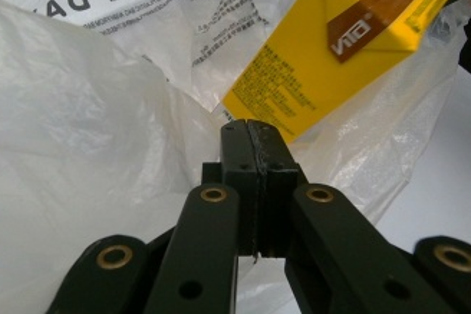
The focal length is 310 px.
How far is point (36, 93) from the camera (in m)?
0.156
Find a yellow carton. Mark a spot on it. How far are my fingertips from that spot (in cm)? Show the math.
Where the fingertips would meet: pixel (243, 147), depth ≈ 11.2 cm
Yellow carton: pixel (349, 30), depth ≈ 10.4 cm
Ahead = object depth − fingertip depth = 10.4 − 11.2 = -0.8 cm
Right of the fingertips ≈ 3.5 cm
Down from the fingertips ≈ -3.9 cm
Distance = √(ahead² + right² + down²) = √((-0.8)² + 3.5² + (-3.9)²) = 5.3 cm
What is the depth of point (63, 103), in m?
0.156
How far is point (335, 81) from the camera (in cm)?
11.9
